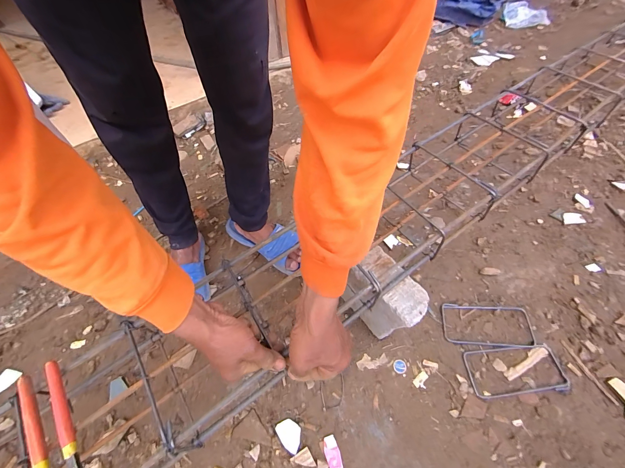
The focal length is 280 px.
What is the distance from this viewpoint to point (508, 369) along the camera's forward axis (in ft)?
1.956

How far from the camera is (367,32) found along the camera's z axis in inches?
7.25

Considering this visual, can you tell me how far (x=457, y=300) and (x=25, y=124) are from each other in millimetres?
785

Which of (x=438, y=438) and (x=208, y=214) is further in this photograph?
(x=208, y=214)

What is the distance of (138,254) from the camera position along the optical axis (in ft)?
0.875

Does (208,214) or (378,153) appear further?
(208,214)

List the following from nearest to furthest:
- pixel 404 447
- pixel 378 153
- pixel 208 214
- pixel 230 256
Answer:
pixel 378 153, pixel 404 447, pixel 230 256, pixel 208 214

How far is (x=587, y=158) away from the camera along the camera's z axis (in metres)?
0.920

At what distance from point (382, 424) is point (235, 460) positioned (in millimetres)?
289

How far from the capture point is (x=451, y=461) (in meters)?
0.516

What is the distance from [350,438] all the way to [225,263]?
1.367 feet

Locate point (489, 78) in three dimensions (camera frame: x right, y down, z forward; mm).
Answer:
(746, -656, 1173)

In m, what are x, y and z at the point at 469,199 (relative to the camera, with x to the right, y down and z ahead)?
(0.488, -0.107, 0.863)

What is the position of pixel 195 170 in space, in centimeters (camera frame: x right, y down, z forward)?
(-41.1, -22.4, 97.8)

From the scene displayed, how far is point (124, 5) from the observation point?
40.2cm

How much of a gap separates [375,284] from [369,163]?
23.1 cm

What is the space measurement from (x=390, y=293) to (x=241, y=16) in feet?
1.589

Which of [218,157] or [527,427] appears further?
[218,157]

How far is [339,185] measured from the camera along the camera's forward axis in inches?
9.44

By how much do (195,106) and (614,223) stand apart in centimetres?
144.0

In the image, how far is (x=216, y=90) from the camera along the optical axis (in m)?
0.471

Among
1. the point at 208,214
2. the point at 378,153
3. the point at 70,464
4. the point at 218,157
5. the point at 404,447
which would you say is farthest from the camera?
the point at 218,157

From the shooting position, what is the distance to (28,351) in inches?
25.06
